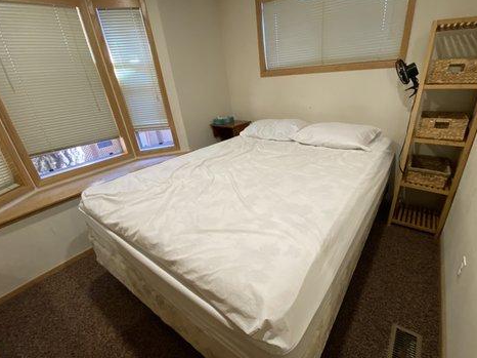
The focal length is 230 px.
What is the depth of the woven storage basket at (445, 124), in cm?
172.6
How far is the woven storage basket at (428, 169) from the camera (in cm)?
193.9
